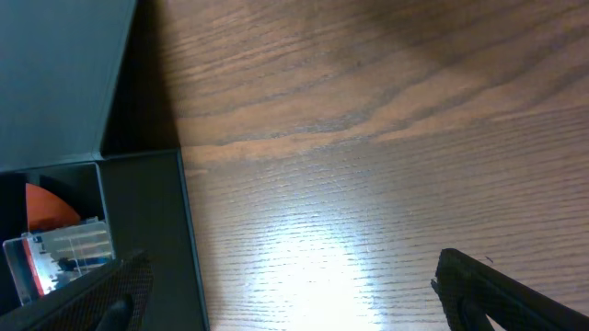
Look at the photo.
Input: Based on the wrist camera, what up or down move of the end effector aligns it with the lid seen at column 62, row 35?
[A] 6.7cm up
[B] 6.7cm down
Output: A
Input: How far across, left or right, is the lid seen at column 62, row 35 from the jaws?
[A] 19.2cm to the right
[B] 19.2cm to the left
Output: B
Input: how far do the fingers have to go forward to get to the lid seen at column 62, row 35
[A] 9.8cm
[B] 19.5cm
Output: B
